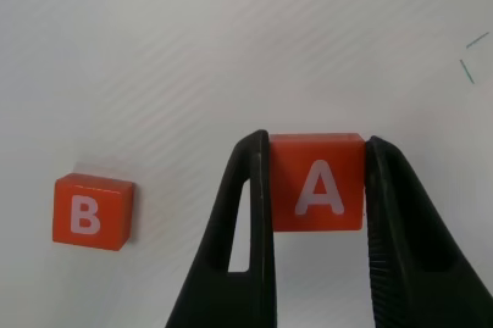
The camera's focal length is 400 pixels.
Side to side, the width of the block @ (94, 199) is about 33 millimetres.
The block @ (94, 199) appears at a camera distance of 171 millimetres.
